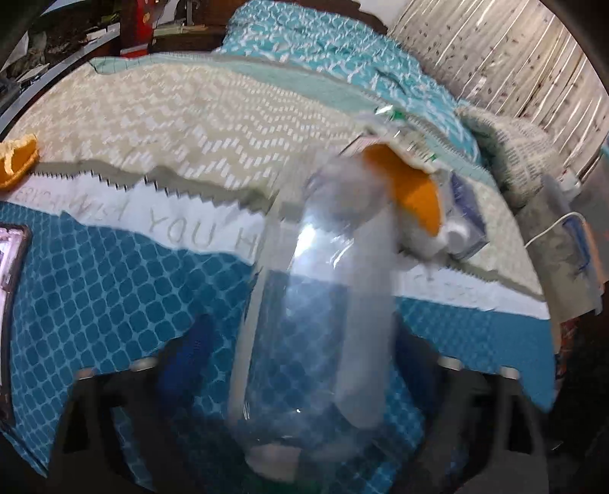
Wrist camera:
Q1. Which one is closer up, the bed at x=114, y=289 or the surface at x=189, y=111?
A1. bed at x=114, y=289

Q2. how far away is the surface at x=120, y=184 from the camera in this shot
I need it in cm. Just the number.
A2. 14.1

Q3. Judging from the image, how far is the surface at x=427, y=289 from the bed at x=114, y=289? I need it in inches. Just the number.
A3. 9.3

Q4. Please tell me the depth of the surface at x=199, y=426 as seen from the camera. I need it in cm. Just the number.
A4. 9.0

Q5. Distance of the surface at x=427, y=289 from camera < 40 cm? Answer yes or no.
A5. Yes.

